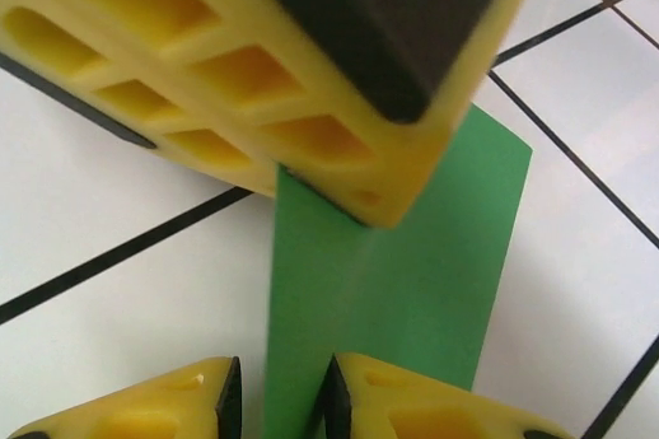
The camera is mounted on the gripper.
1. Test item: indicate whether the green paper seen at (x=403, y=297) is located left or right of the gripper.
right
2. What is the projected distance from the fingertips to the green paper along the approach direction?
2.6cm
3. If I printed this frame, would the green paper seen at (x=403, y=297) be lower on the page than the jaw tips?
no
